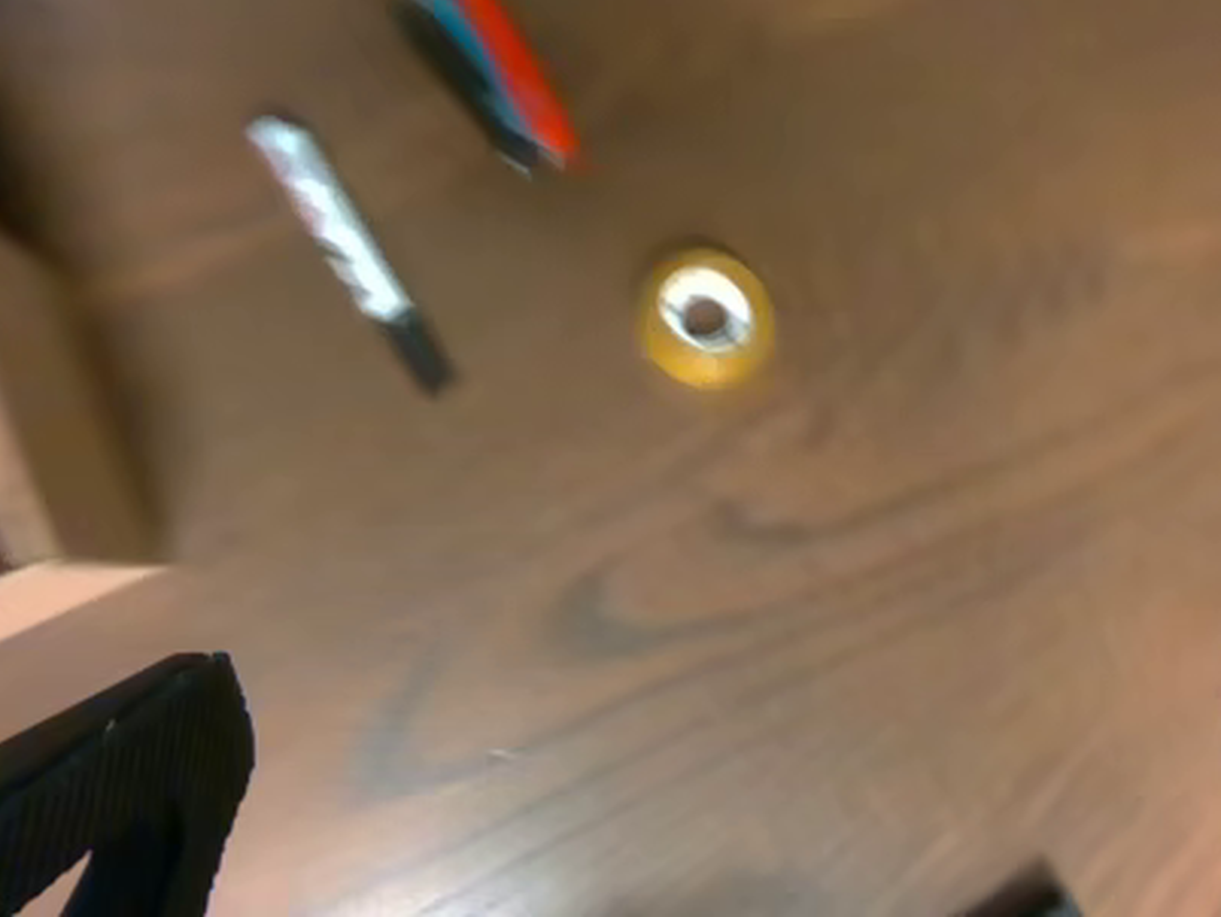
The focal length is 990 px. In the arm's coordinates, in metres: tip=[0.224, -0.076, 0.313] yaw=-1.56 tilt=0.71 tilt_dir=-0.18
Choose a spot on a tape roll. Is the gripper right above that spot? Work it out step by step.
Tape roll: pixel (703, 308)
Where the gripper would land: (593, 659)
Offset right in the picture ≈ 0.043 m
Offset up in the picture ≈ 0.150 m
Picture right, in the arm's axes = (cos(yaw), sin(yaw)) = (cos(-1.56), sin(-1.56)) = (0.011, -1.000)
Picture up, in the arm's axes = (-sin(yaw), cos(yaw)) = (1.000, 0.011)
Move = offset right × picture right + offset up × picture up = 0.043 × (0.011, -1.000) + 0.150 × (1.000, 0.011) = (0.150, -0.041) m
New position = tip + move = (0.224, -0.076) + (0.150, -0.041) = (0.374, -0.117) m
Distance to move = √(0.150² + (-0.041)²) = 0.156 m
Lined up (within 0.02 m)? 0.156 ≥ 0.02, so no
